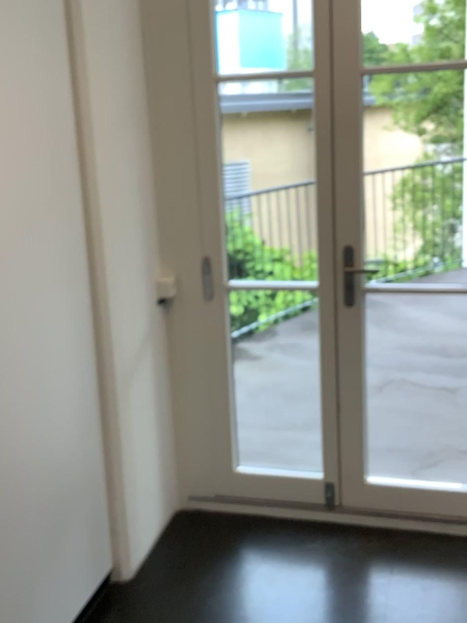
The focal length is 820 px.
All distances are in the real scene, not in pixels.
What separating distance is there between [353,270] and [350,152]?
17.1 inches

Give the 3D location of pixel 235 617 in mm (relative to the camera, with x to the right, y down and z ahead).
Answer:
(7, 992, 2694)

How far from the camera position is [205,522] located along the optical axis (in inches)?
131

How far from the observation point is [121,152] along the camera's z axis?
2880 millimetres

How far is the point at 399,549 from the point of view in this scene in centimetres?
306

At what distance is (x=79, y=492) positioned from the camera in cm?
266

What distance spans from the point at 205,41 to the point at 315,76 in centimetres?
43

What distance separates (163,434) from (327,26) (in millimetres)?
1671

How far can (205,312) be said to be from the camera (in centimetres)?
323

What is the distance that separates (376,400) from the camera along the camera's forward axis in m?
4.36

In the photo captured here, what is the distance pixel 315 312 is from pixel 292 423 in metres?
1.15

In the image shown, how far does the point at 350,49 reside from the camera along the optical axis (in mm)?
2833

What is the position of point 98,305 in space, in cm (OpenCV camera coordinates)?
(-45, -2, 275)

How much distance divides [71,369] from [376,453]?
178cm

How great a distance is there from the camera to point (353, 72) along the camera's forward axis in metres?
2.87

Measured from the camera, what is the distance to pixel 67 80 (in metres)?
2.53

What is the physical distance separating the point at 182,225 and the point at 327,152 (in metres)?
0.62

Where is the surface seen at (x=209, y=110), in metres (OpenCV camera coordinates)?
(-0.09, -0.75, 3.04)
